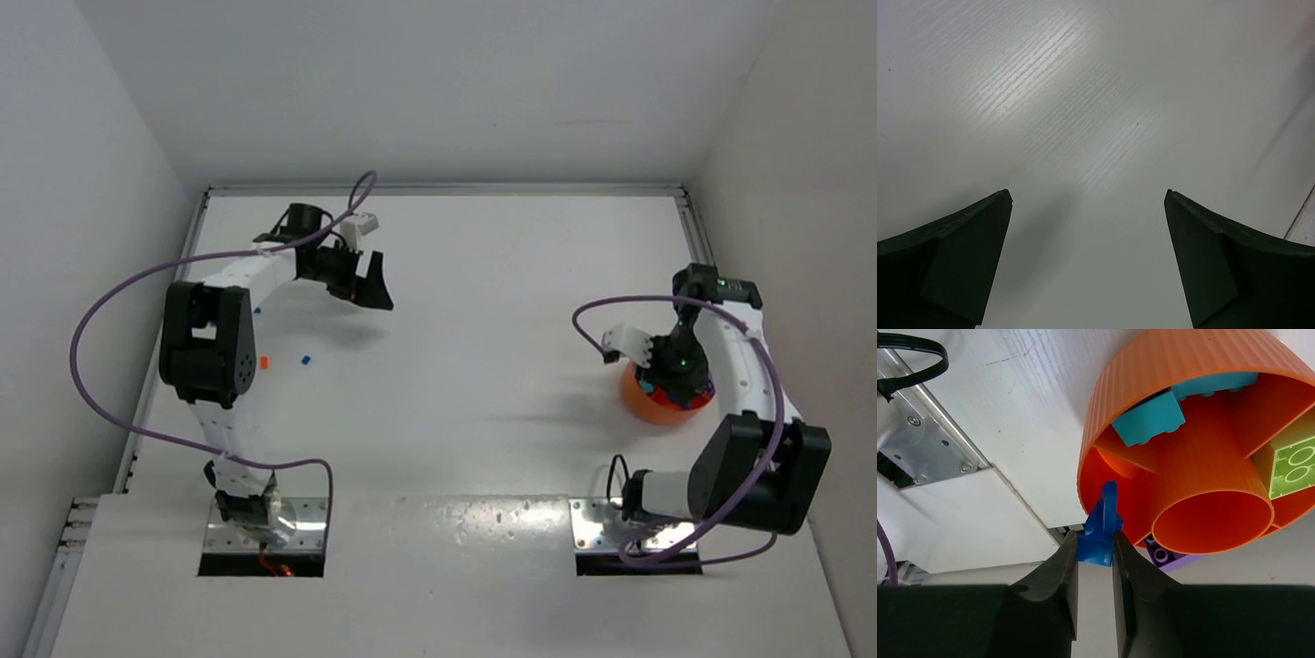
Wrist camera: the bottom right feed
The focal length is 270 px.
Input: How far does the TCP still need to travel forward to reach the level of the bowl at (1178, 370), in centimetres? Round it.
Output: 3 cm
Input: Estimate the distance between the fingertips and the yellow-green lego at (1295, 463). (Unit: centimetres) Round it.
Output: 11 cm
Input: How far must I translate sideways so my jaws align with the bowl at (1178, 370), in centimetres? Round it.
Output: 4 cm right
